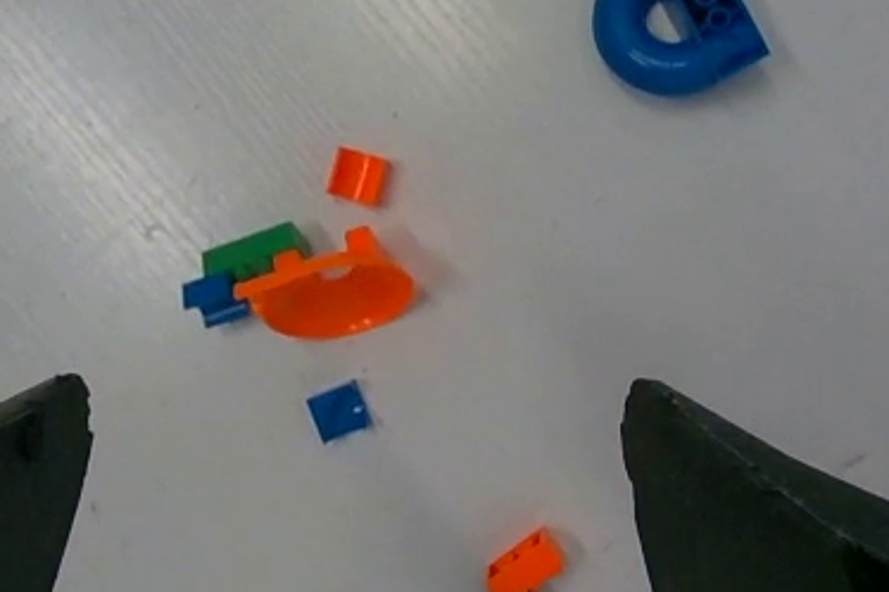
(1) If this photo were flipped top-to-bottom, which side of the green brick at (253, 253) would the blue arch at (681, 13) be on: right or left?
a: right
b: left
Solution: a
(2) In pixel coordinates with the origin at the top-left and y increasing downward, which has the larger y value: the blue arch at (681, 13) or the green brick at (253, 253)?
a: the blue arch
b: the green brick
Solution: b
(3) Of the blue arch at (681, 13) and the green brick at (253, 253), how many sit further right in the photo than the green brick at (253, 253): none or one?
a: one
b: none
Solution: a
